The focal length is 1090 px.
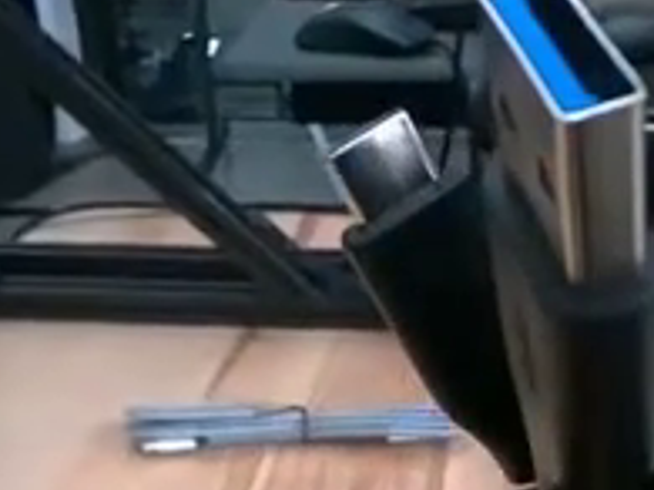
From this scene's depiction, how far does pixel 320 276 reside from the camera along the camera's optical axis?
2.116ft

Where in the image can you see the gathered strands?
(578, 464)

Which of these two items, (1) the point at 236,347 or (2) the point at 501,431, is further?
(1) the point at 236,347

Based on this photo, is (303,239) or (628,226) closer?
(628,226)

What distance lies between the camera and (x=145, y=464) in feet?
1.69

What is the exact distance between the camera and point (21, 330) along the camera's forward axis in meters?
0.65

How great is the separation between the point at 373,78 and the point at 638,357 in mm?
863

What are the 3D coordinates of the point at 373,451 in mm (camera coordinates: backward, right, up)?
(-513, 24, -99)

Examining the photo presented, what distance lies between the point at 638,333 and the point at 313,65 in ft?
2.92

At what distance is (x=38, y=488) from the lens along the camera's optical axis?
505mm

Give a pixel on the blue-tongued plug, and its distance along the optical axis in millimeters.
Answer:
(561, 82), 79 millimeters

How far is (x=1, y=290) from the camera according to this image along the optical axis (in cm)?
66.9

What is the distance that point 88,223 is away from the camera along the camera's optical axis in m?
0.77

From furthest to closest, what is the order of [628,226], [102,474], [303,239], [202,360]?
[303,239], [202,360], [102,474], [628,226]

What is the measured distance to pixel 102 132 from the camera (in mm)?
615

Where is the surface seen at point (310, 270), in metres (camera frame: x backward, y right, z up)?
(-0.646, -0.007, -0.016)

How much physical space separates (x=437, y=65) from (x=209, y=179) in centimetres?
35.4

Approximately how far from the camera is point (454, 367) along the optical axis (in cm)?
10.8

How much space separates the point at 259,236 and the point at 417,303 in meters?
0.53
